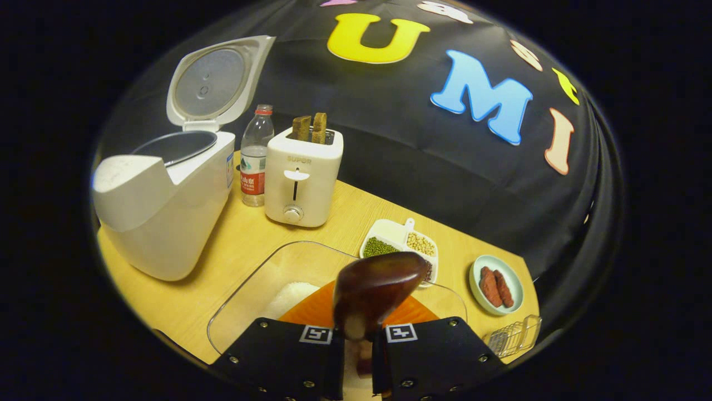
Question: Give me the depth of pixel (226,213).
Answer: Approx. 28.1 centimeters.

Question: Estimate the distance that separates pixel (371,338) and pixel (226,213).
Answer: Approx. 34.5 centimeters.

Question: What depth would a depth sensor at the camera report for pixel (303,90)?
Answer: Approx. 46.4 centimeters.

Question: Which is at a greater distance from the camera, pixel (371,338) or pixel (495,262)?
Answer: Pixel (495,262).

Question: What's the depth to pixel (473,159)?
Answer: Approx. 46.7 centimeters.

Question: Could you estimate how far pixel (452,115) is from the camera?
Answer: Approx. 42.5 centimeters.

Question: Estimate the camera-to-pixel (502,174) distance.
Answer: Approx. 45.2 centimeters.

